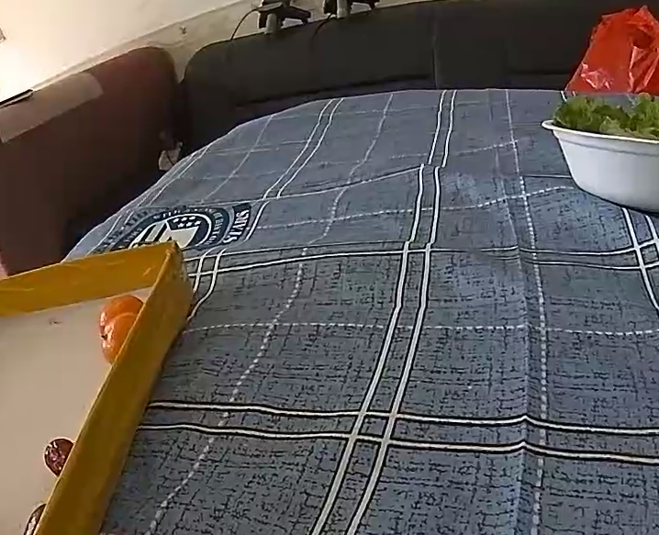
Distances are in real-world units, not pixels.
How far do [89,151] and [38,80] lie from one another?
96.9 cm

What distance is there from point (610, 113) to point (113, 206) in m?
1.398

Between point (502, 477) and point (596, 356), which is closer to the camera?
point (502, 477)

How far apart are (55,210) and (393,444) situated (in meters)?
1.465

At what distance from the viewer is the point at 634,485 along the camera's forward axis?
0.610ft

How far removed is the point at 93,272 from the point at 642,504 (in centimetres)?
38.3

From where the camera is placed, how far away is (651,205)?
1.129ft

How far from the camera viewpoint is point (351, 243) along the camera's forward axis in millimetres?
402

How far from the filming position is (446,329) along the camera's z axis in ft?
0.979

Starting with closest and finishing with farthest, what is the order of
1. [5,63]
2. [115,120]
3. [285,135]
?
[285,135] < [115,120] < [5,63]

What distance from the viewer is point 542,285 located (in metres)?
0.311

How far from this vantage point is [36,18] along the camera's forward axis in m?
1.995

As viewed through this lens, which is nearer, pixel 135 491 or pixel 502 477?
pixel 502 477

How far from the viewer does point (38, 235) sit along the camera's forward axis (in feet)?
4.596

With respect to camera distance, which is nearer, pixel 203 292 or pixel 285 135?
pixel 203 292

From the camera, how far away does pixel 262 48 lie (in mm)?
1648

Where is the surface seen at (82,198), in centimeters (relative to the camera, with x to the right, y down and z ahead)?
(-70.0, -23.1, 153.5)

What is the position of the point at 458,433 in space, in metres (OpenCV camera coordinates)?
(0.057, 0.068, 0.231)

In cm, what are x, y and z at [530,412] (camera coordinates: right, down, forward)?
(9.0, 5.8, 23.1)

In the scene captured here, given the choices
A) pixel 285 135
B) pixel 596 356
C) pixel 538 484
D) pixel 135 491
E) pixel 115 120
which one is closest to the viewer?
pixel 538 484

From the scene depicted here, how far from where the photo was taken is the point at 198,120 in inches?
68.52

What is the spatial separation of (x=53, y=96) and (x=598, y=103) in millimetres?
1498

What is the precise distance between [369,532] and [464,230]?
0.249 meters
